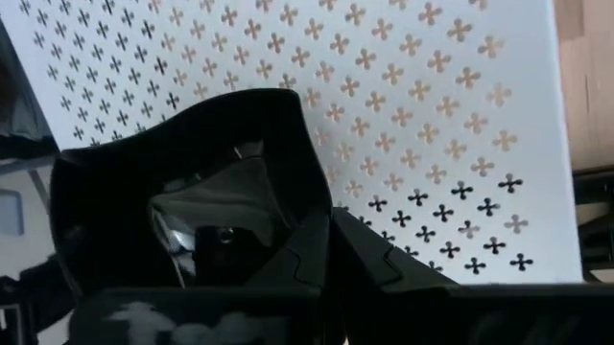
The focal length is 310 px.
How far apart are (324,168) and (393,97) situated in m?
0.039

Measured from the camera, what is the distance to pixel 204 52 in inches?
5.18

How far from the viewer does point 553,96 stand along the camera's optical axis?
101mm

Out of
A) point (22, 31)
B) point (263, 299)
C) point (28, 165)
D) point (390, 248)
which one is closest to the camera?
point (263, 299)

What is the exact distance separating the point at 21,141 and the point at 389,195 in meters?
0.957

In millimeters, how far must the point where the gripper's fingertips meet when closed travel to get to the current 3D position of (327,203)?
23

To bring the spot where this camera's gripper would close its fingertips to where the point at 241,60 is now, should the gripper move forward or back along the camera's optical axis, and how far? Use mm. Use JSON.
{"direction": "forward", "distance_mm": 19}

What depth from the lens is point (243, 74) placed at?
12.9cm

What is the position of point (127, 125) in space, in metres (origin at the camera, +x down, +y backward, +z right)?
(-0.023, -0.154, -0.089)

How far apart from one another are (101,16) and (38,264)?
40.3cm

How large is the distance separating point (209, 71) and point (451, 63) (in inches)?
3.76

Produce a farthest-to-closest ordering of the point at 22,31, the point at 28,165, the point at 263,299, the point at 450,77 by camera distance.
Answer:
the point at 28,165 → the point at 22,31 → the point at 450,77 → the point at 263,299

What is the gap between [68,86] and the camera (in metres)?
0.157

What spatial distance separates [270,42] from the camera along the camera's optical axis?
123 millimetres

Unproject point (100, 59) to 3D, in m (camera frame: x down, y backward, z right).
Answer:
(-0.053, -0.148, -0.098)

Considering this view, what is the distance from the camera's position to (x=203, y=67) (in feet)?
0.439

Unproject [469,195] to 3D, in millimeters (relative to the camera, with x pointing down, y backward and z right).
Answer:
(9, -117, 62)

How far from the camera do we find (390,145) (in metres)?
0.120

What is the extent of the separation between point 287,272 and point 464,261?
93 millimetres

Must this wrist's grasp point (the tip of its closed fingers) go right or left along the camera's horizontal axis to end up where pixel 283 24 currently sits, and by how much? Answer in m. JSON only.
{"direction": "left", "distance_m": 0.019}

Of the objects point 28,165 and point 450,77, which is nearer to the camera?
point 450,77

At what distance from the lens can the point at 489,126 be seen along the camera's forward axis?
108 mm

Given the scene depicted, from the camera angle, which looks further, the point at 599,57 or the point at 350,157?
the point at 599,57

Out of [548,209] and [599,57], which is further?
[599,57]

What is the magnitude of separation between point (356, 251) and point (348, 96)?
6.6 centimetres

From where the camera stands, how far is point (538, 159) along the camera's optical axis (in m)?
0.107

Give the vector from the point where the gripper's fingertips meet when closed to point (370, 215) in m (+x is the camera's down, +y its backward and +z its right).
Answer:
(0.000, -0.021, 0.017)
